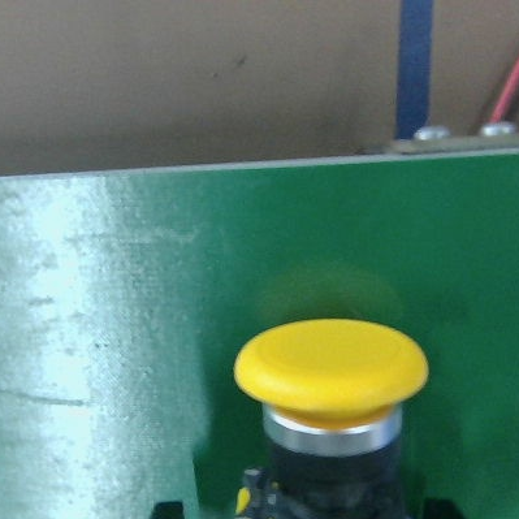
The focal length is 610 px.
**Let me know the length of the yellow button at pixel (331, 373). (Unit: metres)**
0.041 m

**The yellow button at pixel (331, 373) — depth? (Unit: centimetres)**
12.4 cm

